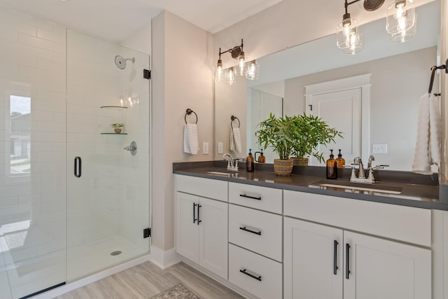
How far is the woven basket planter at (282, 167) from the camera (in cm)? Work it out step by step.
Opposite edges: (273, 166), (293, 166)
Physical span: about 16.1 cm
Span in the image = 293 - 273 = 20 px
Focal length: about 220 px
Depth = focal length * physical span / span in the image = 220 * 16.1 / 20 = 177.1 cm
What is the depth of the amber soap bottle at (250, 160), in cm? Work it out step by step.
Opposite edges: (250, 149), (250, 172)
Physical span: about 22.8 cm
Span in the image = 172 - 149 = 23 px
Depth = focal length * physical span / span in the image = 220 * 22.8 / 23 = 218.1 cm
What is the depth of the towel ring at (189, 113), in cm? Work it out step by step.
Opposite edges: (187, 108), (187, 123)
Physical span: about 15.5 cm
Span in the image = 123 - 108 = 15 px
Depth = focal length * physical span / span in the image = 220 * 15.5 / 15 = 227.3 cm
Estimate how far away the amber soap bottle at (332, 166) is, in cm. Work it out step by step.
Opposite edges: (331, 149), (331, 179)
Physical span: about 22.7 cm
Span in the image = 179 - 149 = 30 px
Depth = focal length * physical span / span in the image = 220 * 22.7 / 30 = 166.5 cm
